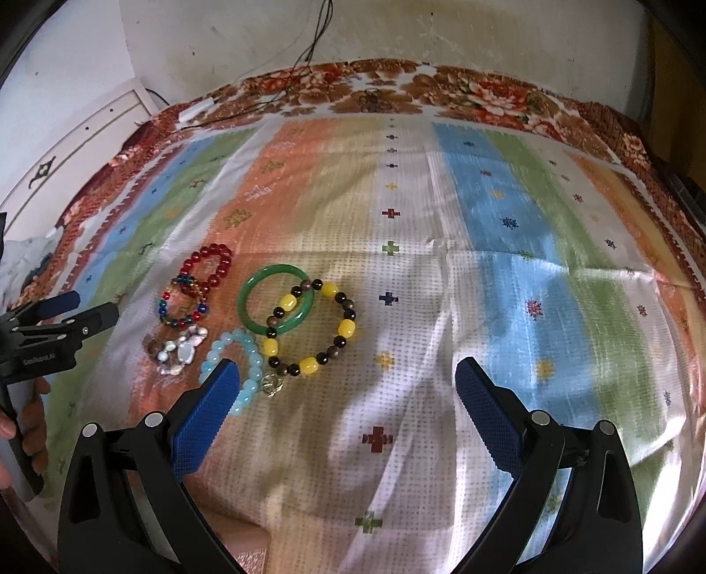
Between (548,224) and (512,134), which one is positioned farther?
(512,134)

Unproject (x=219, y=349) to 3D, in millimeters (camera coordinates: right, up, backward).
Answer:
(-114, -52, -211)

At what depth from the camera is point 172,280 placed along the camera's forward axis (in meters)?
0.262

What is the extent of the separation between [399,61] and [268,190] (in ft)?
2.268

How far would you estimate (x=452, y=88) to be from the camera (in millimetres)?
575

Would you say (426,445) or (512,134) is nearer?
(426,445)

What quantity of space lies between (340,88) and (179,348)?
2.509 feet

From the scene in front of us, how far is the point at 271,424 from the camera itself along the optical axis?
0.569 feet

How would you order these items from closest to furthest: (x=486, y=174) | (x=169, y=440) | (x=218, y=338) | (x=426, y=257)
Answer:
(x=169, y=440), (x=218, y=338), (x=426, y=257), (x=486, y=174)

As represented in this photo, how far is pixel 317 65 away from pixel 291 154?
0.593 meters

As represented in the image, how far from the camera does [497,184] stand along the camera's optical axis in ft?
1.069

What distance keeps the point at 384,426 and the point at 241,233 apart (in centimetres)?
26.1

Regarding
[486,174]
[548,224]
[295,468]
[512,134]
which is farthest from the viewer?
[512,134]

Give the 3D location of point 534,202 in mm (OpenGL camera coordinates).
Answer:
(254, 121, -301)

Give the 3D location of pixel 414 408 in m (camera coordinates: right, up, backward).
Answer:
(0.044, -0.082, -0.173)

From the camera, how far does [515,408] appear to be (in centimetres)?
6.9

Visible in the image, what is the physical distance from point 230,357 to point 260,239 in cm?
14.2

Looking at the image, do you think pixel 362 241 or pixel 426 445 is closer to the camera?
pixel 426 445

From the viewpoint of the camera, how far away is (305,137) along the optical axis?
454 millimetres

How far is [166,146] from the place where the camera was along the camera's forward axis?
57.2 centimetres

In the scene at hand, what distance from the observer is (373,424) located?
0.552 ft

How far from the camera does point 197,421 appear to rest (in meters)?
0.069

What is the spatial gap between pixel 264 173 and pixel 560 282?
1.410ft
